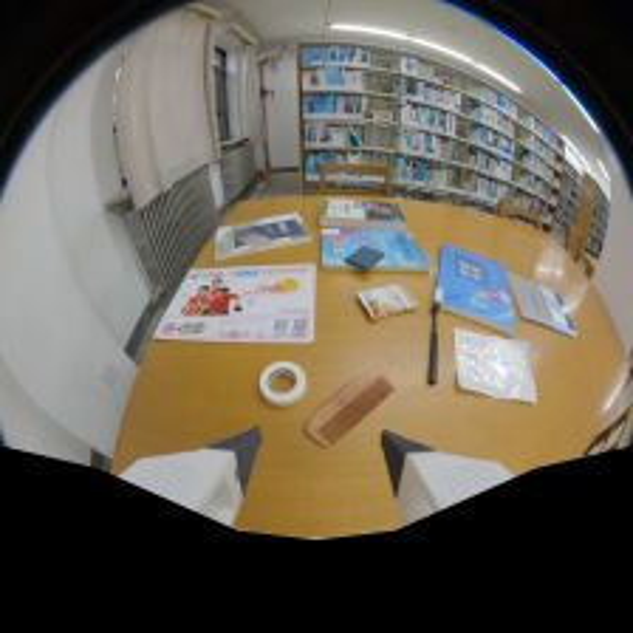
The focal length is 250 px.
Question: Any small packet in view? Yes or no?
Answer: Yes

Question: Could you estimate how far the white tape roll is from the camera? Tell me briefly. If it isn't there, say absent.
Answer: The depth of the white tape roll is 35.3 centimetres.

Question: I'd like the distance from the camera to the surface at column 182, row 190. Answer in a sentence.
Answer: The depth at the surface at column 182, row 190 is 150.3 centimetres.

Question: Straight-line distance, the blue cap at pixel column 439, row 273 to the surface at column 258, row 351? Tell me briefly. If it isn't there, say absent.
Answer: absent

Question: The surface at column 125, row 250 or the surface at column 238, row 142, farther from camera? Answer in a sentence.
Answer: Out of the surface at column 125, row 250 and the surface at column 238, row 142, the one further from the camera is the surface at column 238, row 142.

